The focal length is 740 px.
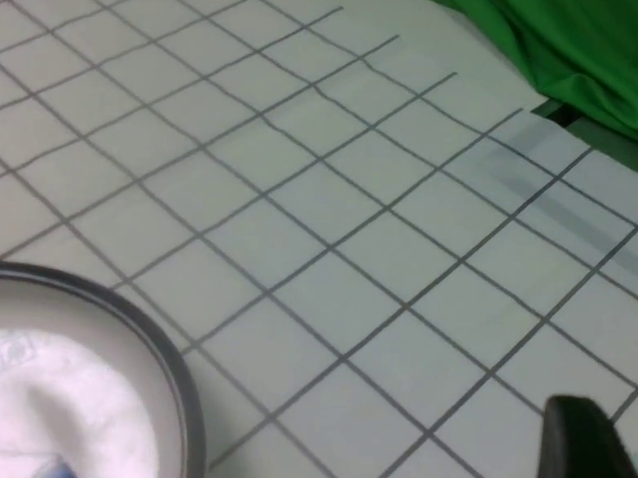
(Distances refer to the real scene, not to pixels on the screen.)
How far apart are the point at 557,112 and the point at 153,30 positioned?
0.804ft

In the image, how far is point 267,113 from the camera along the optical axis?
1.347ft

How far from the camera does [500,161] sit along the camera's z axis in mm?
384

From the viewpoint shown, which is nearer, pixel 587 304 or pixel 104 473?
pixel 104 473

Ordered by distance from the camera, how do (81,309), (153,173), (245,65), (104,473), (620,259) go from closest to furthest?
(104,473) < (81,309) < (620,259) < (153,173) < (245,65)

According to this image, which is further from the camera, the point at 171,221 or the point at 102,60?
the point at 102,60

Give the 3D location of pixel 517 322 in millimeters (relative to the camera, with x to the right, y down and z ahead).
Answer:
(87, 37, 319)

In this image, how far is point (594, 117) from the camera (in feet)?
1.326

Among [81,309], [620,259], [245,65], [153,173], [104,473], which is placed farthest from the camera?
[245,65]

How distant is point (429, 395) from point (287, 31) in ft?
0.859

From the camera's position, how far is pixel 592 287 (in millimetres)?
331

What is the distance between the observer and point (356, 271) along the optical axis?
33.8cm

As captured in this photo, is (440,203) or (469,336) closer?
(469,336)

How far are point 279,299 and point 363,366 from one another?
0.163 ft

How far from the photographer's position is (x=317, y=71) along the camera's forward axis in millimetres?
436

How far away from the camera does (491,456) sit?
0.278 metres

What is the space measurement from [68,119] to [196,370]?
0.174 metres

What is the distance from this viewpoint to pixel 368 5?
484 millimetres

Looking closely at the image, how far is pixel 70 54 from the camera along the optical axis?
0.444 metres

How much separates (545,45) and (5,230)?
1.024 feet

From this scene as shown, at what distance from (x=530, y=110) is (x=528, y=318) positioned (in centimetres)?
14.8

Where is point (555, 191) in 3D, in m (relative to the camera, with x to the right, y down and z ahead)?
(0.121, -0.024, 0.370)

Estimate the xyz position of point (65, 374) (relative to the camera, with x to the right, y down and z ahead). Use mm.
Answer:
(-97, 52, 294)
